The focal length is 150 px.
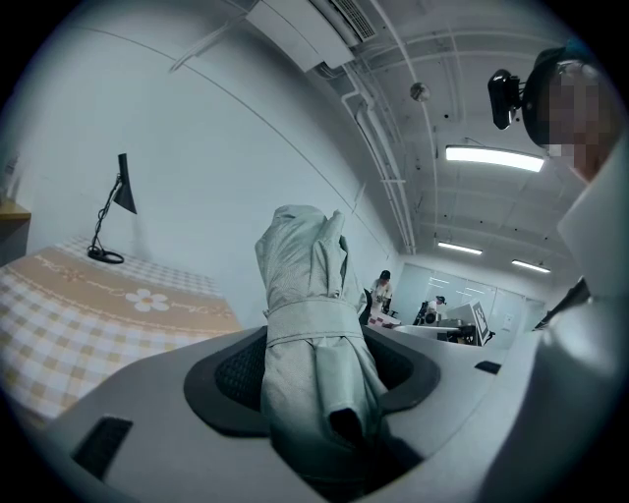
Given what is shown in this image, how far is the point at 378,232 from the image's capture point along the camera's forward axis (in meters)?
2.97

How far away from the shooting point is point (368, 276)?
9.957 feet

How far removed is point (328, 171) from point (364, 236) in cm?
135.1

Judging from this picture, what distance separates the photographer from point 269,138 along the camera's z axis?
1061 mm

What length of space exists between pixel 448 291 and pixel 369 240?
10.269ft

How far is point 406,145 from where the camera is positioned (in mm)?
1992

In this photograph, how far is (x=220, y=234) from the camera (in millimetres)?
993

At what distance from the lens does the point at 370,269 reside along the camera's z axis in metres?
3.03

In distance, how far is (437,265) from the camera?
367.6 centimetres

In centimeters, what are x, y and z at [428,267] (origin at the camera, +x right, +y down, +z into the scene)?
(343.5, 50.2, 384.3)

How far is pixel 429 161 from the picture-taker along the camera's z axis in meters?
2.07

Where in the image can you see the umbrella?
(309,334)

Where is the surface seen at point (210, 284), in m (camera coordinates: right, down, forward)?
(-0.672, 0.217, 0.842)

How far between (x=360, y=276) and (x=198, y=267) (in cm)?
254.1

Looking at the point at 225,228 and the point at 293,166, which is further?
the point at 293,166

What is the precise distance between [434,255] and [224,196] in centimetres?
521.6

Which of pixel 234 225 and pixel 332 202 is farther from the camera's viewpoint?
pixel 332 202

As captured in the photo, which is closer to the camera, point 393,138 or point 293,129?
point 293,129
